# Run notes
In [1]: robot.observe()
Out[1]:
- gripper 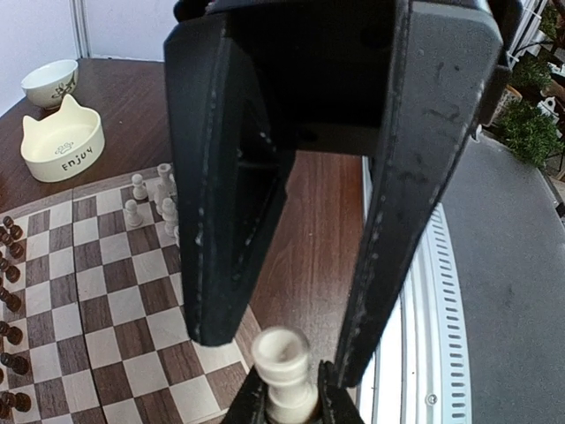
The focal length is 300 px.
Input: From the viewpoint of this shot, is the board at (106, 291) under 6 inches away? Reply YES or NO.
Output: NO
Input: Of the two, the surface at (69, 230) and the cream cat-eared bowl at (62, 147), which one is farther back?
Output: the cream cat-eared bowl at (62, 147)
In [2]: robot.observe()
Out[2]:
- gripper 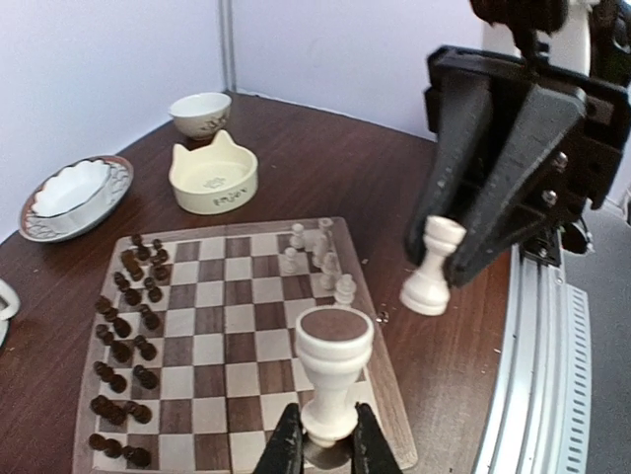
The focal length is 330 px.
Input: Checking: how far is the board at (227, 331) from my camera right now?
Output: 11.4 inches
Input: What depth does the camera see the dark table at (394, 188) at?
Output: 19.6 inches
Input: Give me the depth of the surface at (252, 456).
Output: 8.4 inches
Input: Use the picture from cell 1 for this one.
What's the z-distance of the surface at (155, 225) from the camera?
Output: 10.8 inches
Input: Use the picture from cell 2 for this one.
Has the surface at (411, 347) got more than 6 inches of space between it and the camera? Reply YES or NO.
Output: YES
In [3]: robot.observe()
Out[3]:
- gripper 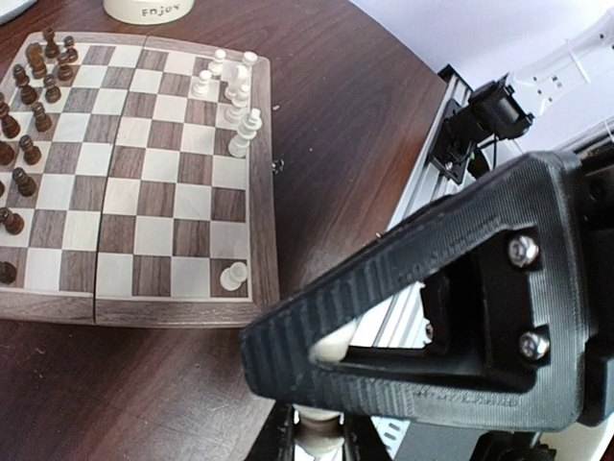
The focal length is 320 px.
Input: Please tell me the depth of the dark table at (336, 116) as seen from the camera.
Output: 15.0 inches
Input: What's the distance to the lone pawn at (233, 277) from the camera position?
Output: 9.3 inches
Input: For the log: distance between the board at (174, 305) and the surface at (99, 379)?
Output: 3.5 inches
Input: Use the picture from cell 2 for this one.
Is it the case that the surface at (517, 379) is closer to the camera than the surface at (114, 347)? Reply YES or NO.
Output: NO
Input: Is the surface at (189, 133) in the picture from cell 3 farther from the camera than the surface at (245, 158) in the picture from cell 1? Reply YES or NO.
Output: YES
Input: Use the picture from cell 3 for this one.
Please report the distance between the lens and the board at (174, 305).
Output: 8.5 inches
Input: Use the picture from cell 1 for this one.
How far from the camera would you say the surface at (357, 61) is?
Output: 2.7 inches
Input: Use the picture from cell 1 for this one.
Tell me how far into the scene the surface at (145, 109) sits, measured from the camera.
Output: 17.1 inches
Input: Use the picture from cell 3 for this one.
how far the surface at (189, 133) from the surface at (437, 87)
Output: 19.0 inches
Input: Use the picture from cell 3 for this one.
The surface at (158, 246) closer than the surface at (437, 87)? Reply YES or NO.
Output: YES
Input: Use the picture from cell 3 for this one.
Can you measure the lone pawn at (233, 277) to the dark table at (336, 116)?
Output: 9.8 inches
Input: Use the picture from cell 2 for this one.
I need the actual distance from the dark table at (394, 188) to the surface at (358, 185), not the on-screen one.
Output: 2.2 inches
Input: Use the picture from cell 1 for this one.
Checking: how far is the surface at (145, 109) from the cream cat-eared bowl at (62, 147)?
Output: 6.1 inches
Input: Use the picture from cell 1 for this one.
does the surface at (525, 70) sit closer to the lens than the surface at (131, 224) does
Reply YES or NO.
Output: NO
